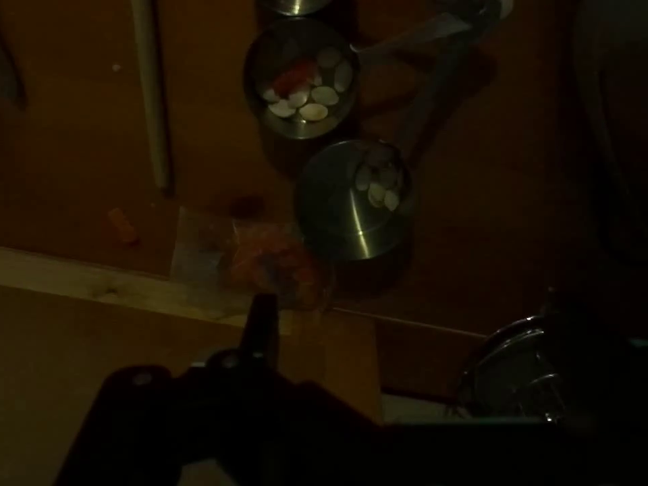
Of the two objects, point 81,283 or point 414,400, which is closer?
point 81,283

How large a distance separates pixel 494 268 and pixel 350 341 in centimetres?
13.0

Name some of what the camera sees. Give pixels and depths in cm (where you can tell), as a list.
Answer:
- clear packet (273, 259)
- metal measuring cup (302, 129): 32.6 cm

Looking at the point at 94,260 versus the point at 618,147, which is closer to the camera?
the point at 618,147

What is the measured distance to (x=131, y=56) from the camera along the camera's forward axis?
32.7 centimetres

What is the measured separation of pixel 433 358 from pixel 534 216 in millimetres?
157

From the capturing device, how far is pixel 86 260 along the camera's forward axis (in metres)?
0.407

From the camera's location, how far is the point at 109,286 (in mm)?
388

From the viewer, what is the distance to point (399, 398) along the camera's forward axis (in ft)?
1.562

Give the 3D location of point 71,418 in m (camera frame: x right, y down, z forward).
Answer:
(-0.149, 0.103, 0.290)

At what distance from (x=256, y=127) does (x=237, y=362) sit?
0.851 feet

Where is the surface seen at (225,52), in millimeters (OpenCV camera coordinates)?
(-65, -124, 324)

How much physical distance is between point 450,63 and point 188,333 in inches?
10.12

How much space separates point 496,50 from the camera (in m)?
0.319

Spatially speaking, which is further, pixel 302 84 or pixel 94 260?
pixel 94 260

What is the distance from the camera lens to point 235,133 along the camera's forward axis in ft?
1.150

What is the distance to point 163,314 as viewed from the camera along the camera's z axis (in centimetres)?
37.6

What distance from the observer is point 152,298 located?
1.271 feet
